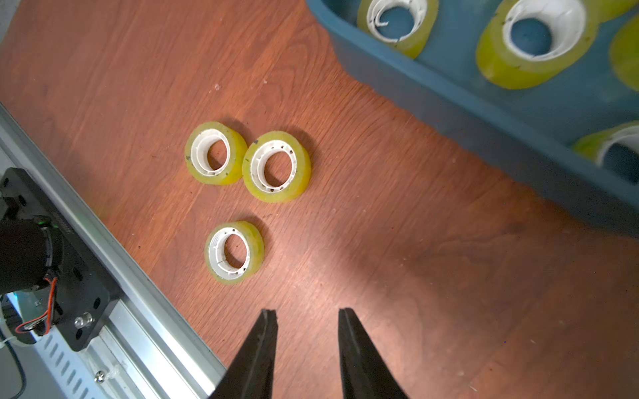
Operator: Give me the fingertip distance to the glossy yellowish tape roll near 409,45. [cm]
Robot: Distance is 15.9 centimetres.
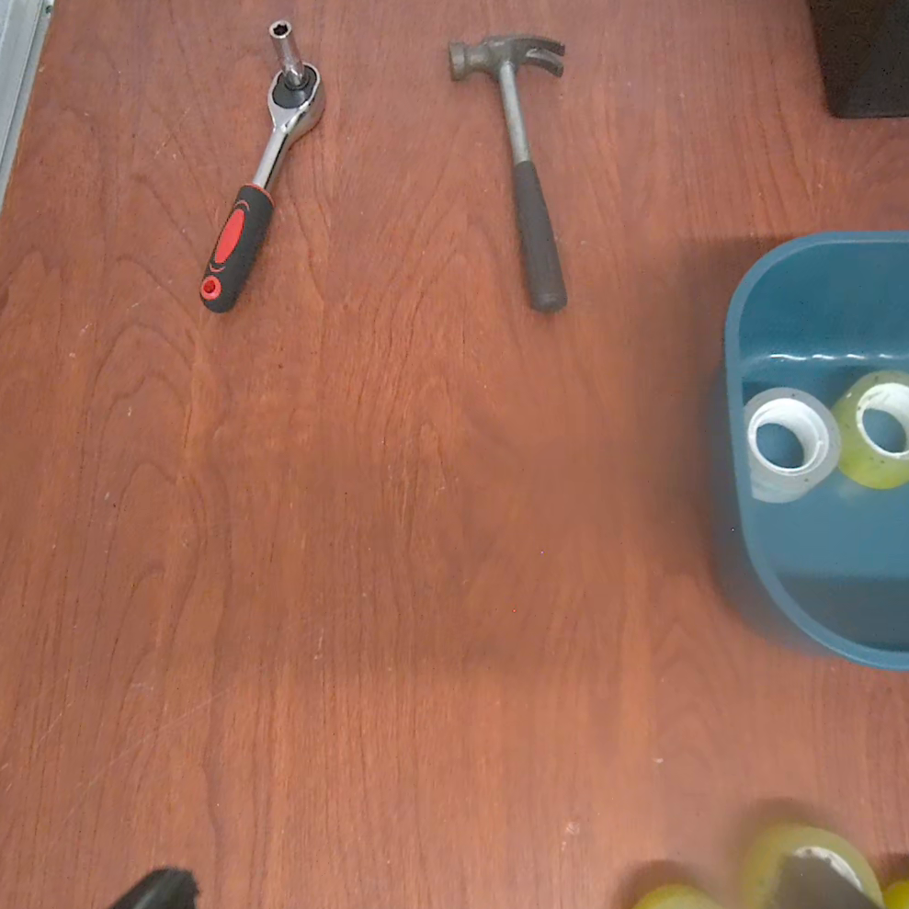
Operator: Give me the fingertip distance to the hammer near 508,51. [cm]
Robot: Distance is 40.4 centimetres.
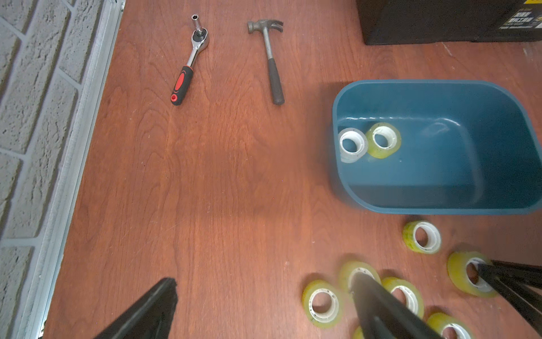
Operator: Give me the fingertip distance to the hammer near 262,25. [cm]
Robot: Distance is 40.3 centimetres.
